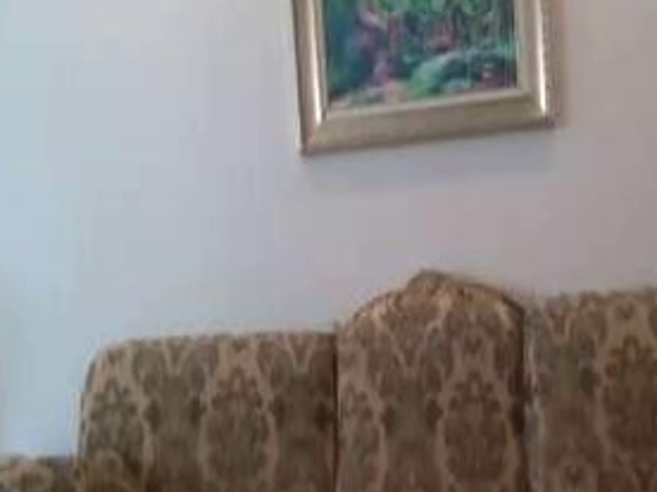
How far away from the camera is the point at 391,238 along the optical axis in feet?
8.19

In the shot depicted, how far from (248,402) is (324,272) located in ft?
1.50

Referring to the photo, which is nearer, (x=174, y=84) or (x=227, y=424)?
(x=227, y=424)

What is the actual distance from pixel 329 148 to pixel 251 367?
2.014ft

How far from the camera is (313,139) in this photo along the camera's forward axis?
2.56 meters

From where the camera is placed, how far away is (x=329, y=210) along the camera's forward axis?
8.363 feet

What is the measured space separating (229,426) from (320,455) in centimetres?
26.3

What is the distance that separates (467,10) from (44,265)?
1.52 metres

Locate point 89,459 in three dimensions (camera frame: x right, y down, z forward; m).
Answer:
(-0.600, 0.414, 2.076)

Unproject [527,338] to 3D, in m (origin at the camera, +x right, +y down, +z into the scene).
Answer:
(0.550, 0.190, 2.099)

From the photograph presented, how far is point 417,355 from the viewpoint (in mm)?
2157

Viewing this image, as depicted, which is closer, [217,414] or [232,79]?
[217,414]

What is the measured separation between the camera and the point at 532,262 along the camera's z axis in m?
2.38

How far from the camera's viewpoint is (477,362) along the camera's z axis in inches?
83.10

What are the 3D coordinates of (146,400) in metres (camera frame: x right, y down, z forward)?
(-0.508, 0.334, 2.307)

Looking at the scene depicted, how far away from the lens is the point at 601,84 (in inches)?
92.89

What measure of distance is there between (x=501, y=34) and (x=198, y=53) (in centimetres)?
97.1

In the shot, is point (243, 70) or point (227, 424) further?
point (243, 70)

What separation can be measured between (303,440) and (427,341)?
40.3 centimetres

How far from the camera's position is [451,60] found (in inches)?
97.86

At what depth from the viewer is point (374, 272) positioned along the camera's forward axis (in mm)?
2501
